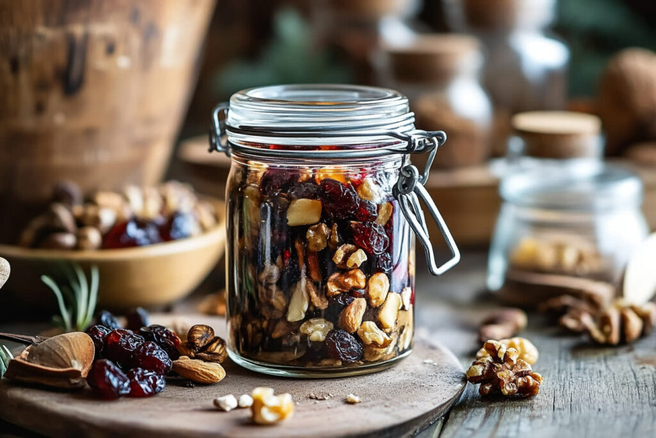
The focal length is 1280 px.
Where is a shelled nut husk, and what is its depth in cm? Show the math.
Location: (55, 362)
Endpoints: (4, 374), (94, 353)
Size in pixels = sqrt((94 - 4)^2 + (374 - 353)^2) = 92 px
Physical size: about 4.1 cm
Distance from the camera = focal length * physical size / size in pixels = 1280 * 4.1 / 92 = 57.0 cm
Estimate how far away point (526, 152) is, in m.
0.764
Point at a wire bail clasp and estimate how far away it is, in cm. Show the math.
Location: (414, 211)
Endpoints: (412, 136), (438, 274)
Size in pixels = sqrt((438 - 412)^2 + (274 - 136)^2) = 140 px
Physical size: about 6.4 cm
Distance from the camera = focal length * physical size / size in pixels = 1280 * 6.4 / 140 = 58.5 cm
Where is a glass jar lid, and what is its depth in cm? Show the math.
Location: (573, 188)
Endpoints: (499, 188), (640, 188)
Size in pixels = 640 - 499 = 141 px
Physical size: about 8.1 cm
Distance from the camera = focal length * physical size / size in pixels = 1280 * 8.1 / 141 = 73.5 cm
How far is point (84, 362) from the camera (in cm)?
56.4
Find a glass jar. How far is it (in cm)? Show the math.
Location: (323, 227)
Endpoints: (323, 85), (323, 375)
Size in pixels = 375 - 85 = 290 px
Physical size: about 13.0 cm
Distance from the camera = focal length * physical size / size in pixels = 1280 * 13.0 / 290 = 57.4 cm
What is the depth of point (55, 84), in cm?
69.3
